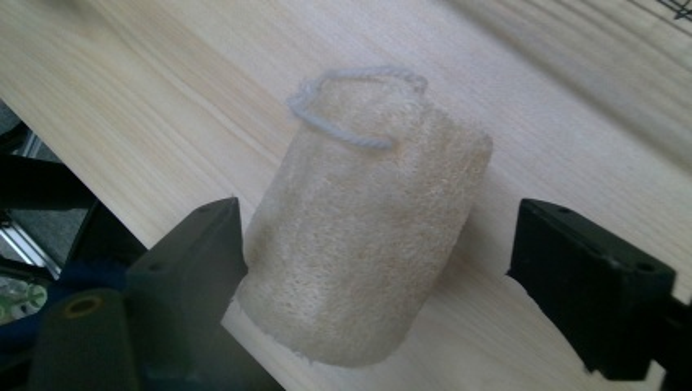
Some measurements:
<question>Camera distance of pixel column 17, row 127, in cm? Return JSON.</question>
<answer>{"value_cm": 111.6}</answer>
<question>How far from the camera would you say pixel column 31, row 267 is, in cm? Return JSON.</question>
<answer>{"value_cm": 118.4}</answer>
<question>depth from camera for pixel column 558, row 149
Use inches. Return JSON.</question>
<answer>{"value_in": 5.2}</answer>
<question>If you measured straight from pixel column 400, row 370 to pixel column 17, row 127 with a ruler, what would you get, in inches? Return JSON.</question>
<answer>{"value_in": 57.6}</answer>
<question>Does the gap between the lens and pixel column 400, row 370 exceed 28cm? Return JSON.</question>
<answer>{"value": false}</answer>
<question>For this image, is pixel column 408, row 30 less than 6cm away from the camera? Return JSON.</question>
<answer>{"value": false}</answer>
